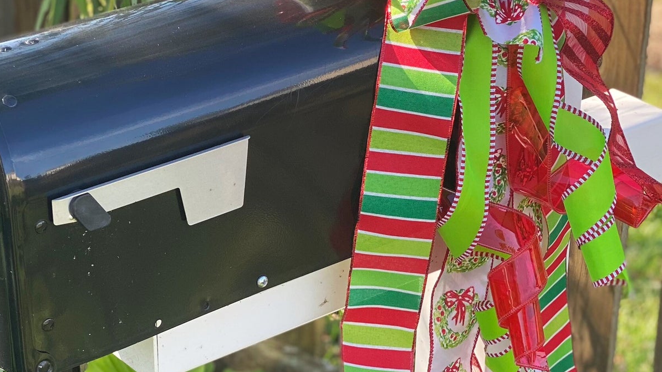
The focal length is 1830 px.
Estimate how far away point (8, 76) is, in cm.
143.8
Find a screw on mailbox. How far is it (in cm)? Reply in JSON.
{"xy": [150, 173], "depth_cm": 144.3}
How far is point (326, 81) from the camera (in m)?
1.54
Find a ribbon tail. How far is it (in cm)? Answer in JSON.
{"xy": [399, 219], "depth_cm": 156.1}
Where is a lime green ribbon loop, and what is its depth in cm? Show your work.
Position in the image: (587, 148)
Edges: (542, 8), (614, 275)
Apparent span = √((614 - 542)² + (275 - 8)²) = 277 px
True span ≈ 24.2 cm
Distance = focal length × true span / apparent span = 1830 × 24.2 / 277 = 159.9 cm
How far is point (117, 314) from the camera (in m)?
1.48
